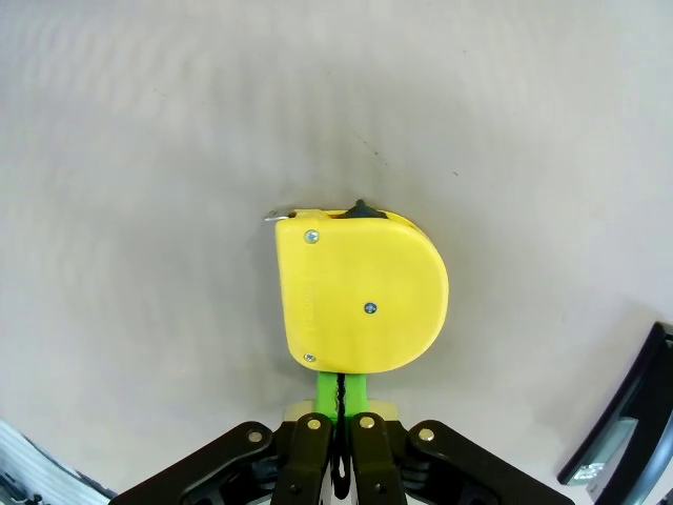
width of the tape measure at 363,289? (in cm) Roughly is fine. approximately 5 centimetres
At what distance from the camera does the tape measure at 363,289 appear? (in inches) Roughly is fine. approximately 4 inches
